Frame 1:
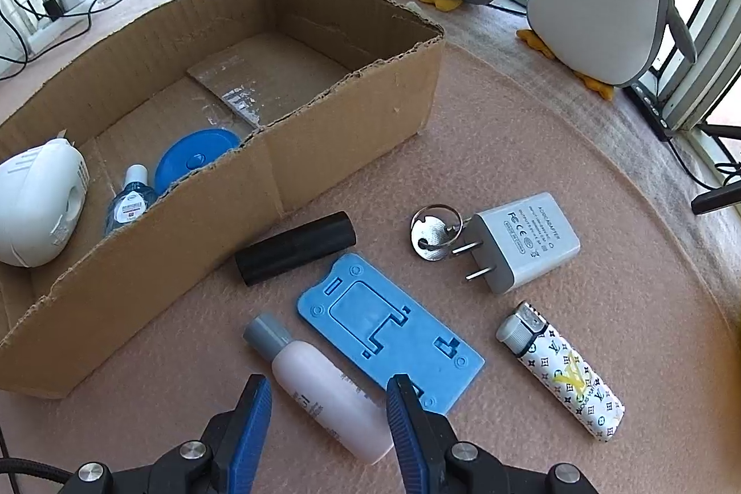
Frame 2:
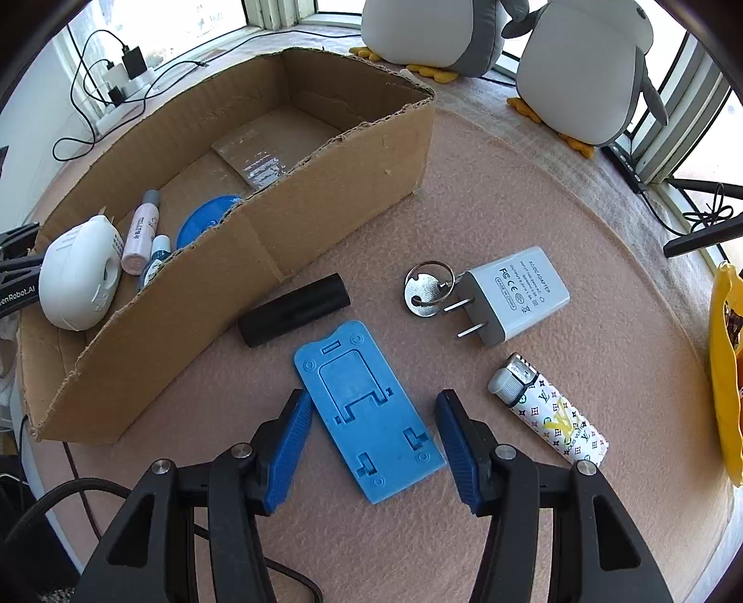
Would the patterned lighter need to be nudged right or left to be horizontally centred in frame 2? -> left
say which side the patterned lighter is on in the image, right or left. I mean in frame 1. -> right
